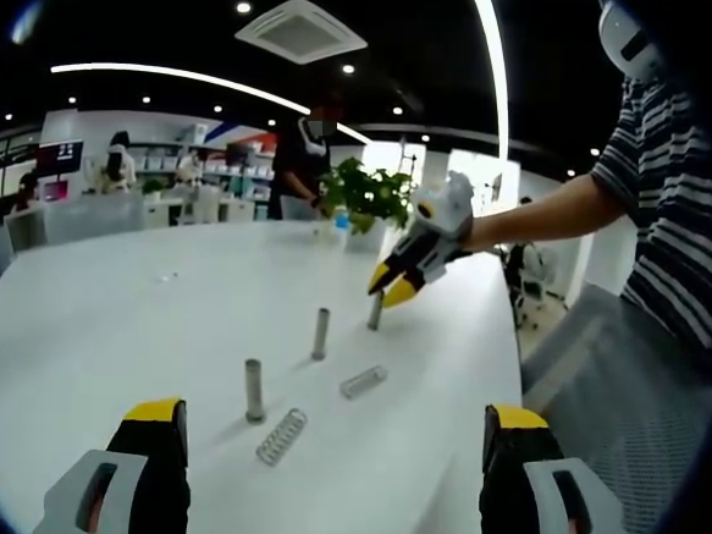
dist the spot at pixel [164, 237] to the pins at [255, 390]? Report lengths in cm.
They're about 78.9 cm apart.
